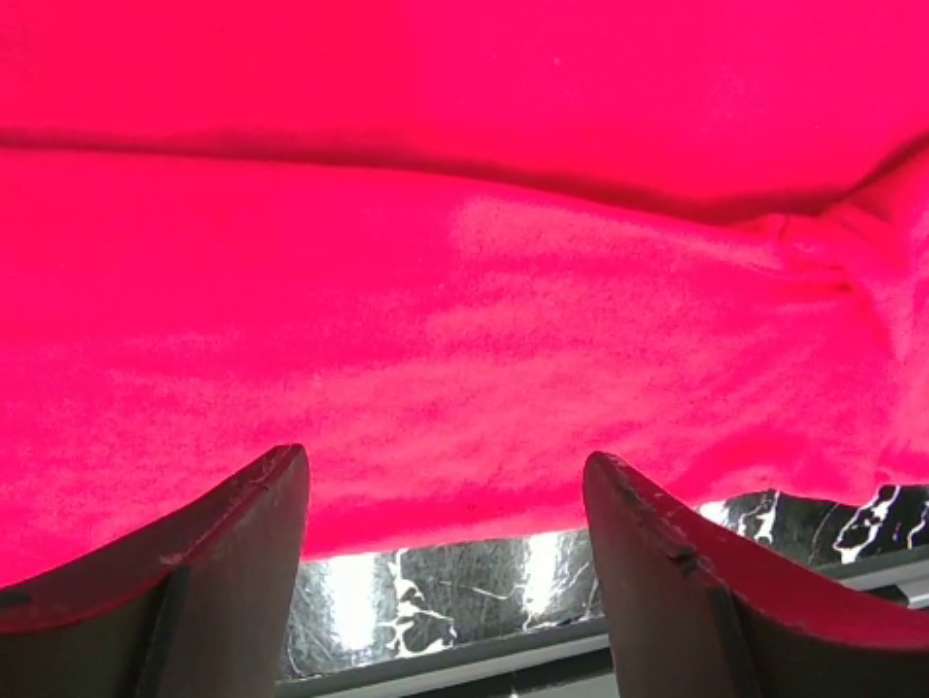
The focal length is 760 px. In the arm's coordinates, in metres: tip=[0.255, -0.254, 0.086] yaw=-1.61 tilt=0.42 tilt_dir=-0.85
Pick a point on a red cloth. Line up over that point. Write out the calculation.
Red cloth: at (459, 195)
Spot straight below the gripper: (369, 304)
Offset right in the picture ≈ 0.023 m
Offset up in the picture ≈ 0.030 m
Picture right, in the arm's axes = (cos(yaw), sin(yaw)) = (cos(-1.61), sin(-1.61)) = (-0.039, -0.999)
Picture up, in the arm's axes = (-sin(yaw), cos(yaw)) = (0.999, -0.039)
Move = offset right × picture right + offset up × picture up = 0.023 × (-0.039, -0.999) + 0.030 × (0.999, -0.039) = (0.029, -0.024) m
Target = tip + move = (0.255, -0.254) + (0.029, -0.024) = (0.284, -0.278) m
Length of the move = √(0.029² + (-0.024)²) = 0.038 m
Already lined up (within 0.02 m)? 0.038 ≥ 0.02, so no
